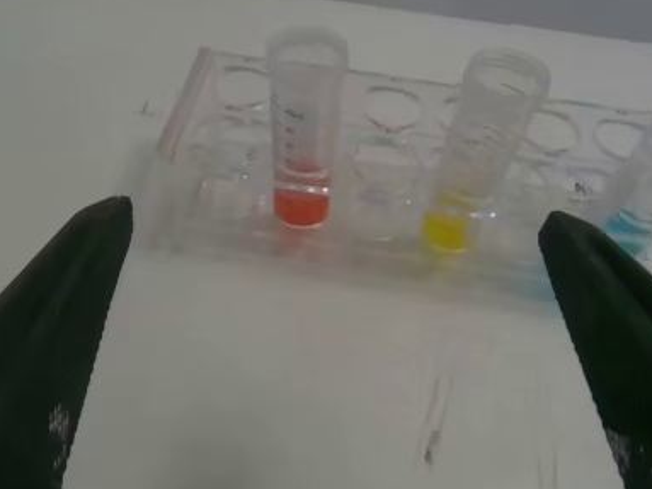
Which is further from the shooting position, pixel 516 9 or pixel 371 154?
pixel 516 9

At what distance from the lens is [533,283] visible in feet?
0.984

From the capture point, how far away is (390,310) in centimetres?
28.3

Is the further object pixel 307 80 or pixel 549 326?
pixel 549 326

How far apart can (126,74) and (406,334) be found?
255mm

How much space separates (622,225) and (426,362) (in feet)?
0.345

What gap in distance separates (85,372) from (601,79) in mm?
422

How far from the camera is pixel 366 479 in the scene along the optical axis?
0.235 m

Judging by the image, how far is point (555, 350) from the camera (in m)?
0.279

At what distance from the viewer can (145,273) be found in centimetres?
28.1

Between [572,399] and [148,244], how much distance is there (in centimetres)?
22.4

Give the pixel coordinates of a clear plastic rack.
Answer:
(242, 205)

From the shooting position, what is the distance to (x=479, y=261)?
30.0cm

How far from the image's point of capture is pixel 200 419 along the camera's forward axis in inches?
9.51

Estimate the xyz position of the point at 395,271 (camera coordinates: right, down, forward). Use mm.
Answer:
(36, 14, 295)

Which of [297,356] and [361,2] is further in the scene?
[361,2]

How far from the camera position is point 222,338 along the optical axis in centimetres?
26.5

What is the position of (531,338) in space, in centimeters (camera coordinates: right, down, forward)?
(10.2, 4.7, 28.2)
